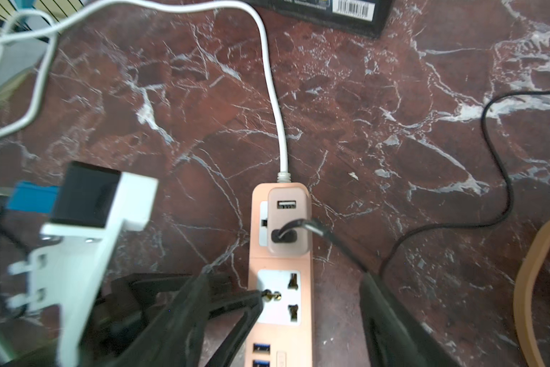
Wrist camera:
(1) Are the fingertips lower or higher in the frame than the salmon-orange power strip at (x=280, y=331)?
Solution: In the frame, the fingertips appear higher than the salmon-orange power strip at (x=280, y=331).
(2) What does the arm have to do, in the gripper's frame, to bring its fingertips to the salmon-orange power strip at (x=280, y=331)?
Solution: Move the gripper 0.3 cm left, 10.1 cm down and 3.9 cm forward.
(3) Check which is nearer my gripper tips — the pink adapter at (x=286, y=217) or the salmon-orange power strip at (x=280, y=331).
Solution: The pink adapter sits closer.
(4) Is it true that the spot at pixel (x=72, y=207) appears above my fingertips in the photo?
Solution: Yes.
